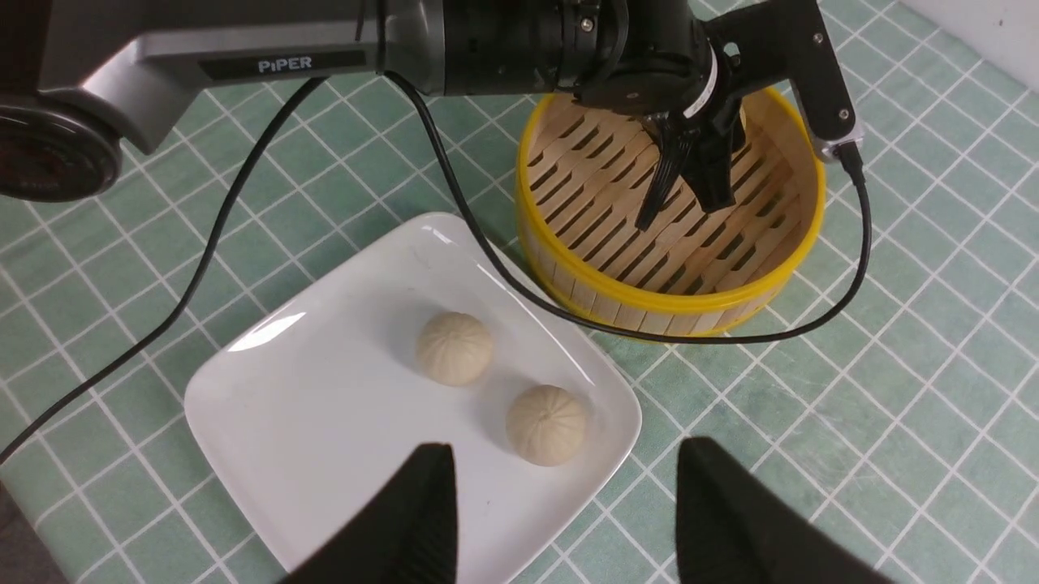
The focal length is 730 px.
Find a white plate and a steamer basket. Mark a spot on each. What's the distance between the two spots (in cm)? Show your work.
White plate: at (312, 404), depth ≈ 50.8 cm
Steamer basket: at (679, 278), depth ≈ 53.9 cm
Offset across the image ≈ 27.4 cm
Depth offset = 53.9 - 50.8 = 3.1 cm
Total distance = √(offset across the image² + depth offset²) = √(27.4² + 3.1²) = 27.6 cm
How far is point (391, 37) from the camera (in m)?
0.30
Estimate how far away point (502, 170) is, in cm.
60.5
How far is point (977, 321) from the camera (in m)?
0.57
